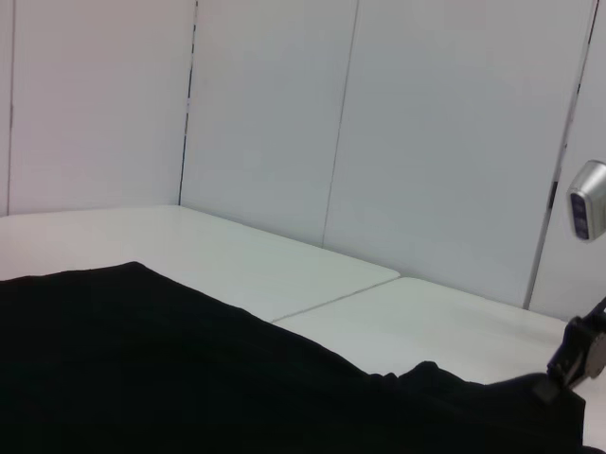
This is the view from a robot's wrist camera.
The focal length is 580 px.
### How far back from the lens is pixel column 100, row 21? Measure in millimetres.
1032

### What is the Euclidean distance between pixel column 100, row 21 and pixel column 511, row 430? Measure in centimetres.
93.4

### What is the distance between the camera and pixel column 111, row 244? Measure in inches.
35.6

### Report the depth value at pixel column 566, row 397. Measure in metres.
0.540

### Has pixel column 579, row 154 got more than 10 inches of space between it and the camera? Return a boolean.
True

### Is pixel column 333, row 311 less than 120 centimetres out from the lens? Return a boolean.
True

